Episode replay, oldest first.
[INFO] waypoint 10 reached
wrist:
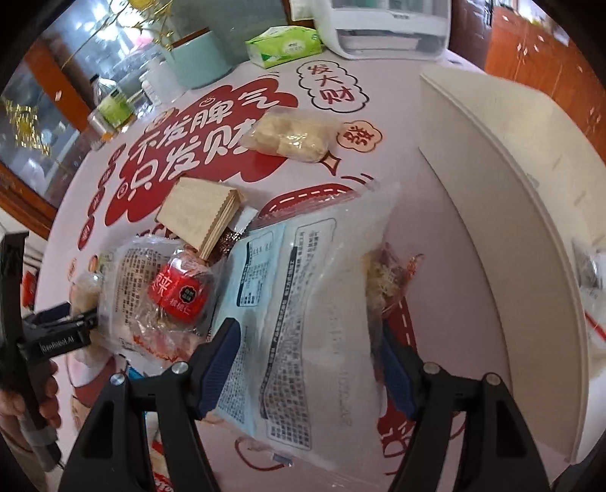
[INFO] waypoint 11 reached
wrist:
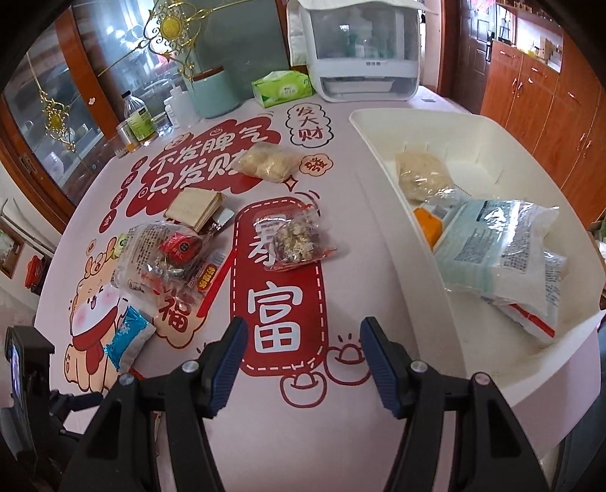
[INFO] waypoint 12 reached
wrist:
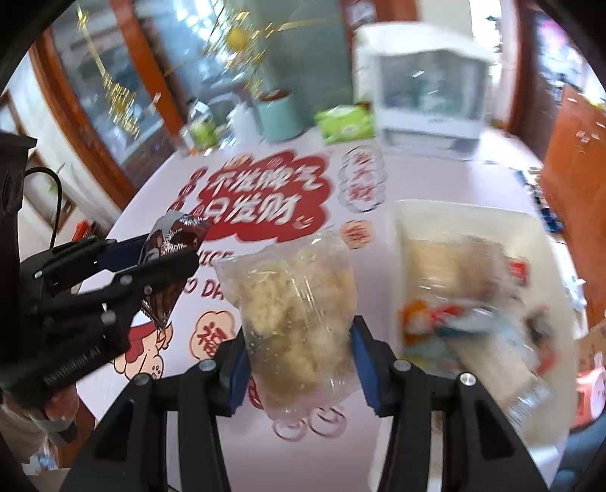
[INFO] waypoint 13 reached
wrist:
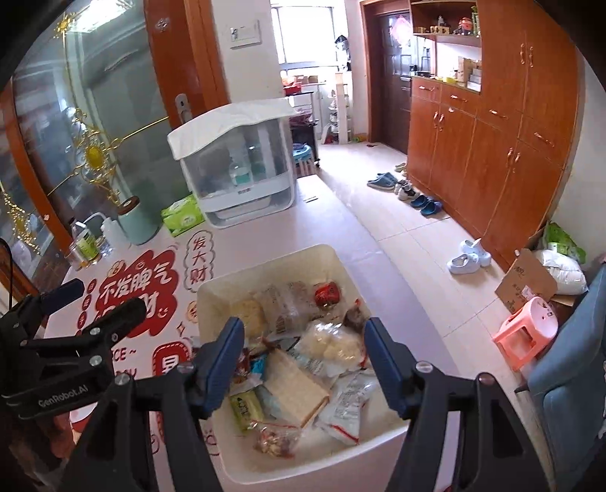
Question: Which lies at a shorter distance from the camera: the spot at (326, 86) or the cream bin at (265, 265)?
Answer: Depth-wise, of the spot at (326, 86) and the cream bin at (265, 265), the nearer is the cream bin at (265, 265).

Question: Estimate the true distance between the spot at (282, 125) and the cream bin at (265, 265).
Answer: The Euclidean distance from the spot at (282, 125) to the cream bin at (265, 265) measures 12.2 inches.

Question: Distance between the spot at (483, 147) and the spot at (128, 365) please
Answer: Measured point to point, the spot at (483, 147) and the spot at (128, 365) are 73.2 inches apart.

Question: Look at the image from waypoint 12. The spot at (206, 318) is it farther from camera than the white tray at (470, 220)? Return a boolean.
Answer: true

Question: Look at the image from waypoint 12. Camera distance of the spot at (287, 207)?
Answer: The depth at the spot at (287, 207) is 15.6 inches.

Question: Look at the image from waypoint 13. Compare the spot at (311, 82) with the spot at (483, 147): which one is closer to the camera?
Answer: From the camera's viewpoint, the closer of the spot at (311, 82) and the spot at (483, 147) is the spot at (483, 147).

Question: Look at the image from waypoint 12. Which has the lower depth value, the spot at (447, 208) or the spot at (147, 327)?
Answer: Between the spot at (447, 208) and the spot at (147, 327), the one more in the foreground is the spot at (447, 208).

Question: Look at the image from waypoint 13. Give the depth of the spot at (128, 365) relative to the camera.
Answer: The distance from the camera to the spot at (128, 365) is 13.0 inches.

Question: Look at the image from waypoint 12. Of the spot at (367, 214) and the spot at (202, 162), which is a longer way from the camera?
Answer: Comparing how far the spot at (367, 214) and the spot at (202, 162) are from the camera, the farther is the spot at (202, 162).

